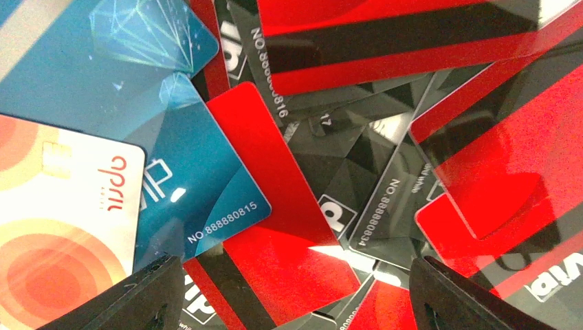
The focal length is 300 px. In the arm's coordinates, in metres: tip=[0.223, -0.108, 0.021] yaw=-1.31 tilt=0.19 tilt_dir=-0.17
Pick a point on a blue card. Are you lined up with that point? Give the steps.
Blue card: at (93, 82)
Where the gripper would land: (295, 251)
Error right in the picture: about -0.059 m
Error up in the picture: about 0.060 m
Picture right, in the arm's axes = (cos(yaw), sin(yaw)) = (cos(-1.31), sin(-1.31)) = (0.258, -0.966)
Picture up, in the arm's axes = (-sin(yaw), cos(yaw)) = (0.966, 0.258)
Move = error right * picture right + error up * picture up = -0.059 * (0.258, -0.966) + 0.060 * (0.966, 0.258) = (0.043, 0.072) m
Target = tip + move = (0.223, -0.108) + (0.043, 0.072) = (0.266, -0.036) m
Distance to move = sqrt(0.043^2 + 0.072^2) = 0.084 m
Lined up (within 0.02 m)? 0.084 >= 0.02, so no
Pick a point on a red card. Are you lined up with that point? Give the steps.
Red card: at (268, 280)
Where the gripper would land: (295, 251)
Error right in the picture: about -0.010 m
Error up in the picture: about -0.011 m
Picture right, in the arm's axes = (cos(yaw), sin(yaw)) = (cos(-1.31), sin(-1.31)) = (0.258, -0.966)
Picture up, in the arm's axes = (-sin(yaw), cos(yaw)) = (0.966, 0.258)
Move = error right * picture right + error up * picture up = -0.010 * (0.258, -0.966) + (-0.011) * (0.966, 0.258) = (-0.013, 0.007) m
Target = tip + move = (0.223, -0.108) + (-0.013, 0.007) = (0.210, -0.101) m
Distance to move = sqrt((-0.013)^2 + 0.007^2) = 0.015 m
Lined up (within 0.02 m)? 0.015 < 0.02, so yes
